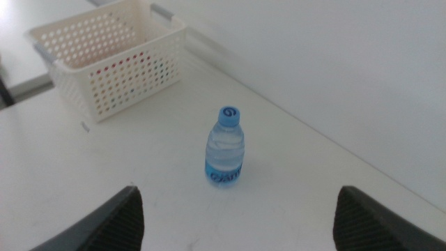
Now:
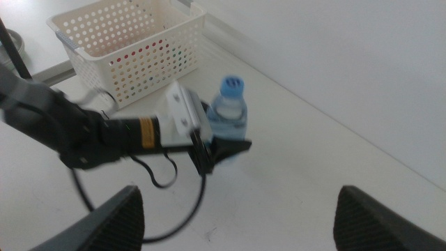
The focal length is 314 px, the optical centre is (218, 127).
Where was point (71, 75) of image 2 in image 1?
[50, 87]
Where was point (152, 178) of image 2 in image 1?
hidden
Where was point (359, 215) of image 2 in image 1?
on the gripper
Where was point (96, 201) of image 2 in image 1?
[77, 214]
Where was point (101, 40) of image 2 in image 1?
[81, 53]
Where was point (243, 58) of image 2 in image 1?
[224, 70]
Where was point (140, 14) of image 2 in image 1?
[121, 28]
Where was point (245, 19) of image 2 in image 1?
[225, 32]
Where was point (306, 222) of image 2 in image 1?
[288, 231]
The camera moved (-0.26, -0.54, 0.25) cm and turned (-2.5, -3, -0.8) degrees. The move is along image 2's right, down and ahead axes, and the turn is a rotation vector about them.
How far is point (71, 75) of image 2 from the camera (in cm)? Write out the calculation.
Same point in image 1: (50, 87)
Lens distortion: small
Corrected for the turn = (50, 87) rotated by (2.5, 3, 0.8) degrees = (70, 72)
Parallax in y = 72 - 75 = -3 px, too small to triangulate
Estimated depth ~ 73.1 cm
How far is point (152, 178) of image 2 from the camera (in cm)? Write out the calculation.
Same point in image 1: hidden, so can't triangulate
Estimated depth ~ 54.3 cm
